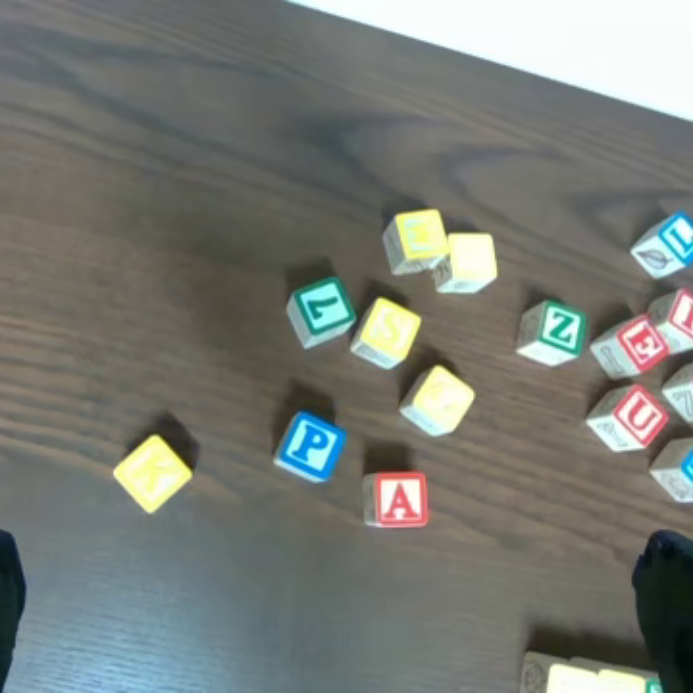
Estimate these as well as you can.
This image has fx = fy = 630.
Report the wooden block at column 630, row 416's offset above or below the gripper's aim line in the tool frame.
Down by 14 centimeters
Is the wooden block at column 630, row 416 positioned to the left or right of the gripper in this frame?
Right
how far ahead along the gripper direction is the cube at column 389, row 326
27 centimeters
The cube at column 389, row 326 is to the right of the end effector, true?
Yes
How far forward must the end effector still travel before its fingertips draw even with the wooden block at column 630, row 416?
26 centimeters
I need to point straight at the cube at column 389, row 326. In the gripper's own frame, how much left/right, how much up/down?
Right by 4 centimeters, then down by 8 centimeters
